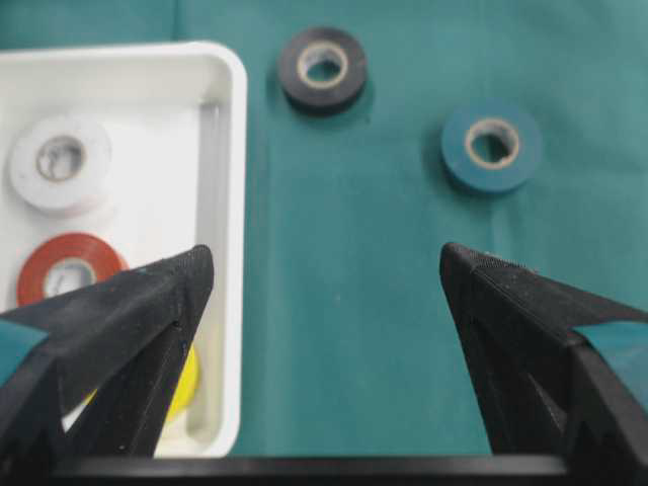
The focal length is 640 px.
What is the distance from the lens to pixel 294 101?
0.482 meters

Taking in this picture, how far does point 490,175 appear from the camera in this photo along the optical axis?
450mm

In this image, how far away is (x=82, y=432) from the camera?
4.94 inches

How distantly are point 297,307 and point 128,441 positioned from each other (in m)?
0.324

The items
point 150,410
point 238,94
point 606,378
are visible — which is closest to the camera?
point 606,378

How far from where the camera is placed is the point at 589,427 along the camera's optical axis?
8.9 centimetres

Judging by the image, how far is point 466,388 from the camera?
42.5 cm

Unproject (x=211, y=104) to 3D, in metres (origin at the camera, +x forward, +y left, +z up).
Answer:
(0.496, 0.080, 0.102)

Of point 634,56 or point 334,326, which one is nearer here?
point 334,326

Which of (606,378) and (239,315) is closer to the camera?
(606,378)

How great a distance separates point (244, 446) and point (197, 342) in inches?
2.99

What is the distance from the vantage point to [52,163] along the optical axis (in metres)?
0.486

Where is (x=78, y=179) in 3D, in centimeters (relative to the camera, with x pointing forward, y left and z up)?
(46.7, 17.2, 4.2)

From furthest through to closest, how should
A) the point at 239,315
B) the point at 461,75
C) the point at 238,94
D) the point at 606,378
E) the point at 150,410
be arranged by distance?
1. the point at 461,75
2. the point at 238,94
3. the point at 239,315
4. the point at 150,410
5. the point at 606,378

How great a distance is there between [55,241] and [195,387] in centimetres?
14.0

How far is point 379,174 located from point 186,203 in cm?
14.3

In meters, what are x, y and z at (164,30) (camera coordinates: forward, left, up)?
(0.516, 0.121, 0.166)

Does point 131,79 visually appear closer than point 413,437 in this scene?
No

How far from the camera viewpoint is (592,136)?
0.473m

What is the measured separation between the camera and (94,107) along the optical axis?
0.502 metres

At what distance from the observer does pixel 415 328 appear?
439 millimetres

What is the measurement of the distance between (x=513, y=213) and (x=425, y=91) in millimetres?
114

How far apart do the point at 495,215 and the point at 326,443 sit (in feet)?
0.647
